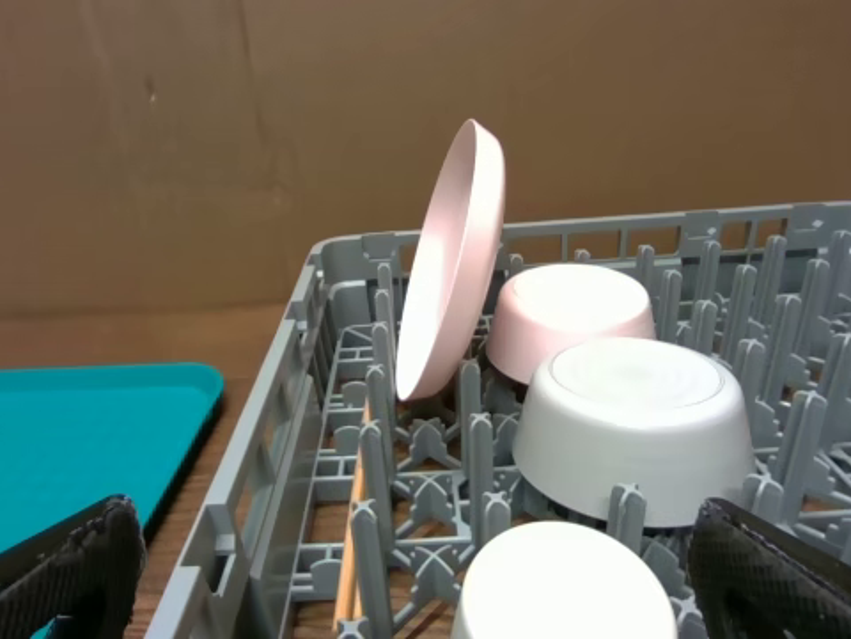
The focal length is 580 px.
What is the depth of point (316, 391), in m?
0.41
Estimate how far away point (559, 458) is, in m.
0.26
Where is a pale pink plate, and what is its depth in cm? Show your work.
Location: (479, 197)
Endpoints: (420, 396), (487, 131)
Size in the image = sqrt((487 - 420)^2 + (396 - 131)^2) = 273 px
Physical size: about 15.2 cm
Distance from the camera = focal length * physical size / size in the image = 580 * 15.2 / 273 = 32.3 cm
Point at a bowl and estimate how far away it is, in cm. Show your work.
Location: (633, 414)
Endpoints: (521, 414), (751, 448)
Size in the image = sqrt((751 - 521)^2 + (448 - 414)^2) = 232 px
Physical size: about 10.4 cm
Distance from the camera = focal length * physical size / size in the image = 580 * 10.4 / 232 = 26.0 cm
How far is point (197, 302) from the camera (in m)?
0.64
